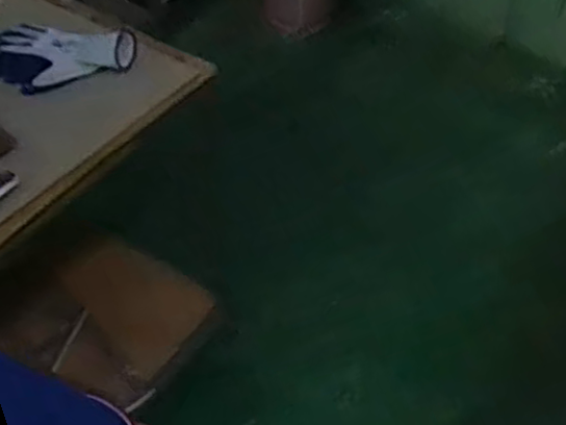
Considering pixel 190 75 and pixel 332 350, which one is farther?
pixel 332 350

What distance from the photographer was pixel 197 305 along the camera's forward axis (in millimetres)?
1744

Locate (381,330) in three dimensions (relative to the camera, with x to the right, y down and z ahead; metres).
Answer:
(0.256, 0.308, 1.917)

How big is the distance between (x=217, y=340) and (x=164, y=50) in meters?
0.856

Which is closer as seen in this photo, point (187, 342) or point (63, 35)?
point (63, 35)

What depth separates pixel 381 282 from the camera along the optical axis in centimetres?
196.0

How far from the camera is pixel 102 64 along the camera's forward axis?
1103mm

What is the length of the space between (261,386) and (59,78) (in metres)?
0.970

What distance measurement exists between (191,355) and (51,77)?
0.849m

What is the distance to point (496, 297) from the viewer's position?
6.821 ft

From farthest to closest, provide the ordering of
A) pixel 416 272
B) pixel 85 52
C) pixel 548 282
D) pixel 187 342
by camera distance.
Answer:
1. pixel 548 282
2. pixel 416 272
3. pixel 187 342
4. pixel 85 52

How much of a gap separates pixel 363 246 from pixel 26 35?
45.74 inches

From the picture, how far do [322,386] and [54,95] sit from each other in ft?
3.449

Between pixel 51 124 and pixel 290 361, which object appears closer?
pixel 51 124

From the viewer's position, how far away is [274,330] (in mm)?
1868

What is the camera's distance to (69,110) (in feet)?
3.702

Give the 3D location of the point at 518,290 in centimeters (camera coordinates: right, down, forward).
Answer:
(69.3, 22.8, 216.0)

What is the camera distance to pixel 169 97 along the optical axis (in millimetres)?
1126

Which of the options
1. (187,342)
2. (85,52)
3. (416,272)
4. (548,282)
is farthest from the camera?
(548,282)

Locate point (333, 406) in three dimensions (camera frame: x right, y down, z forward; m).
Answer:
(0.124, 0.476, 1.805)

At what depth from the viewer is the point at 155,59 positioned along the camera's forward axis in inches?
44.44

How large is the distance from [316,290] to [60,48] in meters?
1.096

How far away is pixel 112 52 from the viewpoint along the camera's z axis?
1103mm
